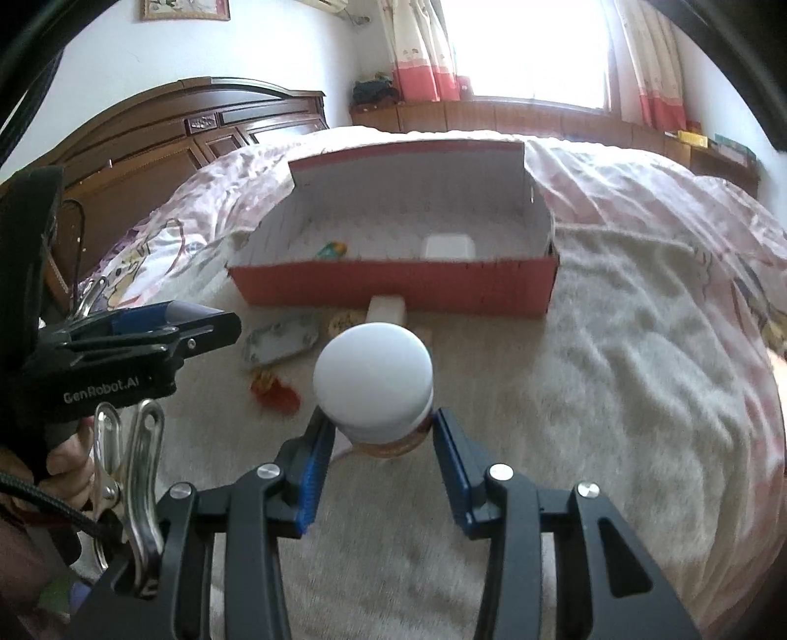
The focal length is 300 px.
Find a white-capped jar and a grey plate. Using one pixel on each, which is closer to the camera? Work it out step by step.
White-capped jar: pixel (374, 382), depth ~ 9.4 cm
Grey plate: pixel (283, 340), depth ~ 23.3 cm
Comparison: 9.4 < 23.3
Closer to the camera: white-capped jar
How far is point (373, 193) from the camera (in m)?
0.330
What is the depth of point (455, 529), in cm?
12.7
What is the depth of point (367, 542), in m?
0.130
